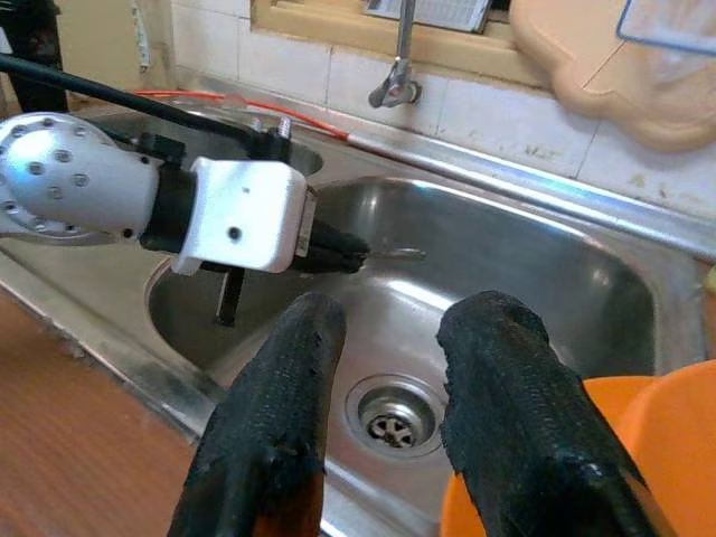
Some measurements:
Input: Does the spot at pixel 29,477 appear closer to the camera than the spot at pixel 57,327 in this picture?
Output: yes
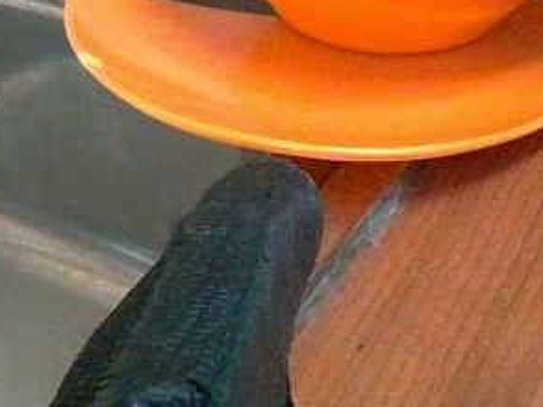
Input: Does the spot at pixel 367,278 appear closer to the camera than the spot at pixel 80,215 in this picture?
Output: yes
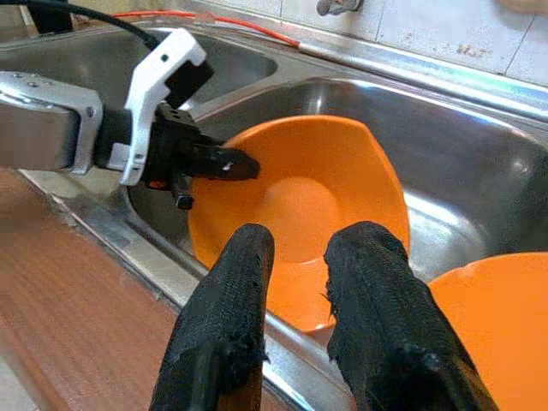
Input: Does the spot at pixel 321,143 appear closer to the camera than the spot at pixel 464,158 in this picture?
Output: yes
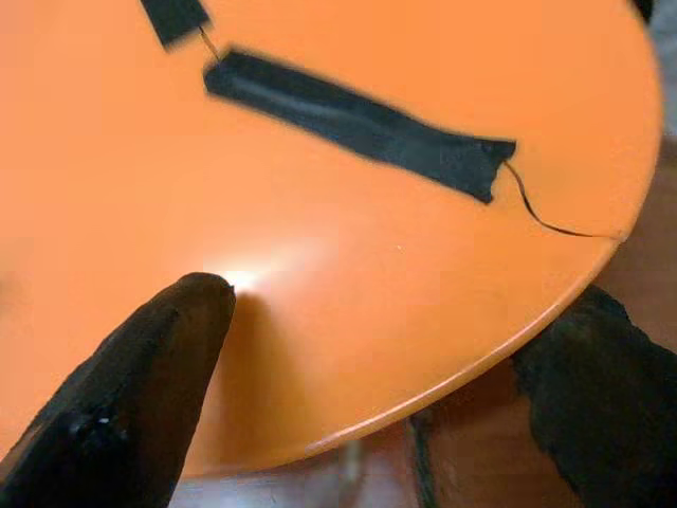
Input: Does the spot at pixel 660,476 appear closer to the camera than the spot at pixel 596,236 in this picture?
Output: yes
